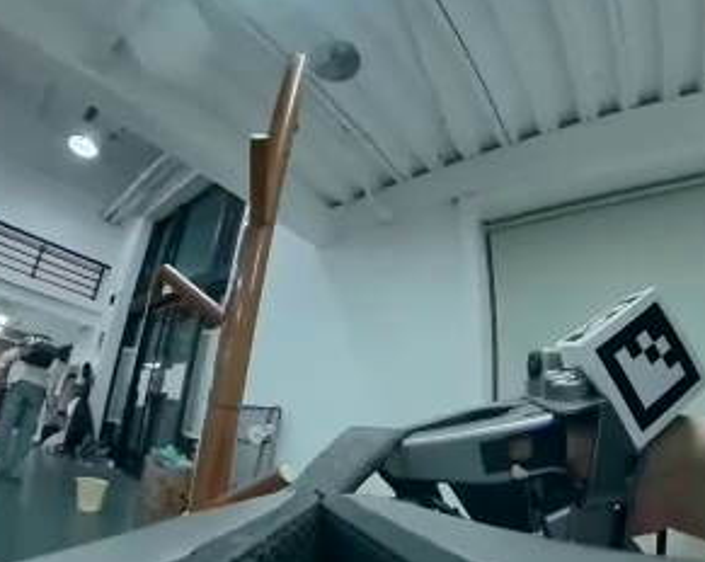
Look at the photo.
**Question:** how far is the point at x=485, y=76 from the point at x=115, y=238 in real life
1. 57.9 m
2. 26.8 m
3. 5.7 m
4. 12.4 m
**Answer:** 3.

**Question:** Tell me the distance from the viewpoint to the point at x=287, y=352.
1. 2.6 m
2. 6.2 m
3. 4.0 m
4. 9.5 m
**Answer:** 1.

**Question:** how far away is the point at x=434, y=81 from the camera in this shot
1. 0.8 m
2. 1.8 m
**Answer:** 2.

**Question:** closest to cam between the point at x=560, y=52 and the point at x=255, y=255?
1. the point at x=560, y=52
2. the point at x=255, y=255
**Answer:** 2.

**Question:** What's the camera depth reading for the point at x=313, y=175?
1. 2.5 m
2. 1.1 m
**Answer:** 1.

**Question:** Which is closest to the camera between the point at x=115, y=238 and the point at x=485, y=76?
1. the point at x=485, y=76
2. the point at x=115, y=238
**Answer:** 1.

